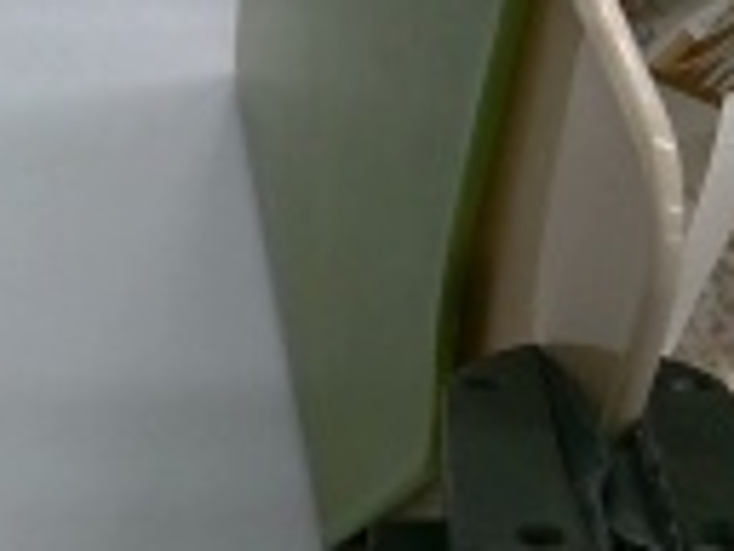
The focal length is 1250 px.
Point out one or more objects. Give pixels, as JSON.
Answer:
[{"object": "green box sleeve", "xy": [387, 94]}]

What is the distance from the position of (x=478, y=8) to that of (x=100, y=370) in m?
0.130

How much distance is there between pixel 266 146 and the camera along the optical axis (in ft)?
0.739

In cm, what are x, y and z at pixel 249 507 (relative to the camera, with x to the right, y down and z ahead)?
(-1.8, 3.6, 19.4)

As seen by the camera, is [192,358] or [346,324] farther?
[192,358]

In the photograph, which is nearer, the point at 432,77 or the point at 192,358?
the point at 432,77

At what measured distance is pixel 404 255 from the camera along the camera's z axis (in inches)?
5.06

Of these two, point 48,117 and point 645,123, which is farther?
point 48,117

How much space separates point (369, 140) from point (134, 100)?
12.2 cm

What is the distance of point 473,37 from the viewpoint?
0.317ft

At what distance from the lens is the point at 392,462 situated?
0.467 ft

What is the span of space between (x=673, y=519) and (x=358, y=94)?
83 mm

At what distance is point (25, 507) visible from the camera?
0.619 ft

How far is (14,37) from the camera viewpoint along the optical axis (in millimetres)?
268

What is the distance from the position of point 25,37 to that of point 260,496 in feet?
0.398

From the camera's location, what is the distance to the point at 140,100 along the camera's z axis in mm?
259

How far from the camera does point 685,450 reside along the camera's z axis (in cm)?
9.0

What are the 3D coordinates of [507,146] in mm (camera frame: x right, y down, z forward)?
(11, -10, 98)
